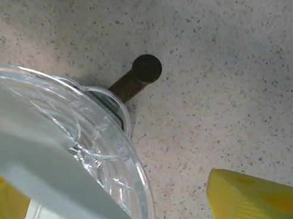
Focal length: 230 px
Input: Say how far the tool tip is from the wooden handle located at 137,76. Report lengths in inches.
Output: 3.0 in.
